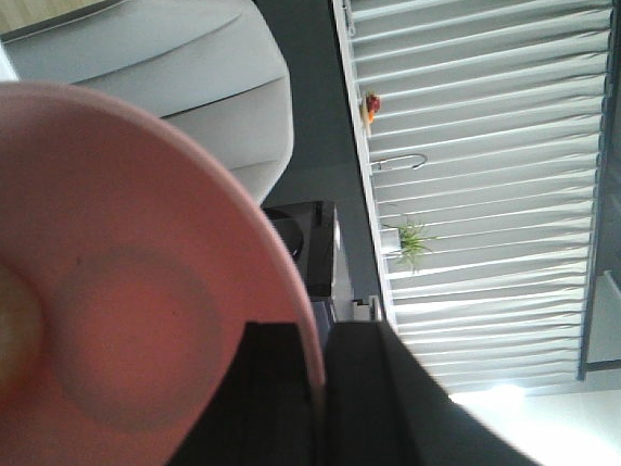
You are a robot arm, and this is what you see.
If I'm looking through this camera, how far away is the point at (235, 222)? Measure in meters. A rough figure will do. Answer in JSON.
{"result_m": 0.14}
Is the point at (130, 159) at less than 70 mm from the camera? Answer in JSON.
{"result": false}
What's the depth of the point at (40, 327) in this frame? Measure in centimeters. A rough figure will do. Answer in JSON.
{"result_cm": 17}
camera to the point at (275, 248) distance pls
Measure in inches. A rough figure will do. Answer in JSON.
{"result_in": 5}
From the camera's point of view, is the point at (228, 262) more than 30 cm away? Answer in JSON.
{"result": false}
